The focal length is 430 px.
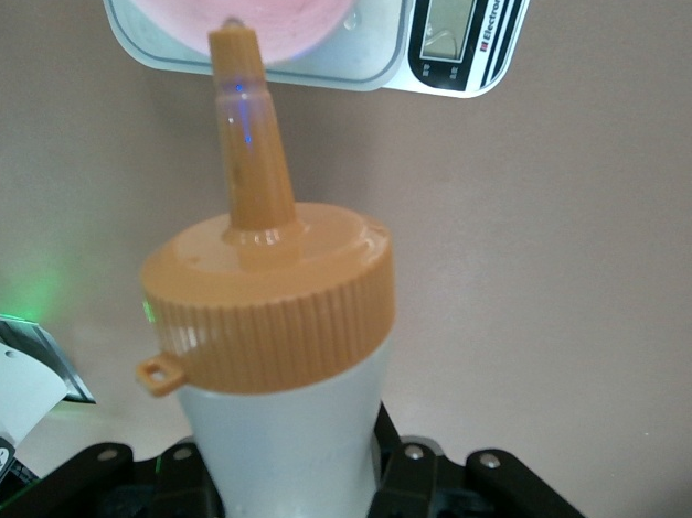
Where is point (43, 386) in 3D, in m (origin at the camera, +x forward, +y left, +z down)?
(0.532, 0.378, 0.159)

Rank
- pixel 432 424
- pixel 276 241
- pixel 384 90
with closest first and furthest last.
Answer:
1. pixel 276 241
2. pixel 384 90
3. pixel 432 424

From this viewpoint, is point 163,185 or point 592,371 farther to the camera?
point 592,371

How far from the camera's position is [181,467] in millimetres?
108

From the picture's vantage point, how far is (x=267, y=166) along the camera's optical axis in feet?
0.90

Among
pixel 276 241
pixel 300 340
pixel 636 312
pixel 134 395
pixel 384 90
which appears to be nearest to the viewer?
pixel 300 340

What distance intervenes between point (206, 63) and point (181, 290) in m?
0.18

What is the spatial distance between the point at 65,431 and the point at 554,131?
32.80 inches

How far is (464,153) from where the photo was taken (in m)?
0.27

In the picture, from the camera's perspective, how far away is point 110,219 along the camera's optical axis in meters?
0.36

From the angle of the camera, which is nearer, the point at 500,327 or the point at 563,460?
the point at 500,327

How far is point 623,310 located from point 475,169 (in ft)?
0.62

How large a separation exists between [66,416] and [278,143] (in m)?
0.64

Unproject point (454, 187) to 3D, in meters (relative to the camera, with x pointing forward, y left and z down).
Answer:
(0.290, -0.074, -0.049)

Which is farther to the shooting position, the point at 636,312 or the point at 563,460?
the point at 563,460

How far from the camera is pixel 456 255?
0.33m

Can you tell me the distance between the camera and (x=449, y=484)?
106 mm

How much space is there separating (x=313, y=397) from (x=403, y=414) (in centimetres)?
46.9

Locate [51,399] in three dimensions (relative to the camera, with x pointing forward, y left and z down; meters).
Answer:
(0.548, 0.379, 0.181)

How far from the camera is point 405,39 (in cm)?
20.2

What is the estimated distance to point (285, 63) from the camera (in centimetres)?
21.6

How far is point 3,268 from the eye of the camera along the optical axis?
1.387 feet

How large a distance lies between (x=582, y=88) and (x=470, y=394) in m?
0.33
